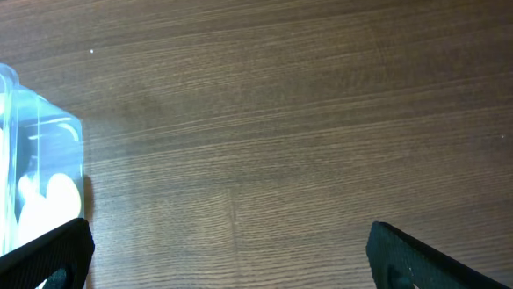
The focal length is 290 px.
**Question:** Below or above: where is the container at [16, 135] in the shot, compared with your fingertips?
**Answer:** above

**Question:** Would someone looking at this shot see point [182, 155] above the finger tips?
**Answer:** yes

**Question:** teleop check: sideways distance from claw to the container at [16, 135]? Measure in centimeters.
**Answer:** 22.1 centimeters to the left

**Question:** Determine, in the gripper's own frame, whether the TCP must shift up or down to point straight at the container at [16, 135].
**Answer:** down

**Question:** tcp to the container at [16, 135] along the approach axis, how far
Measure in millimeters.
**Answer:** 189 millimeters

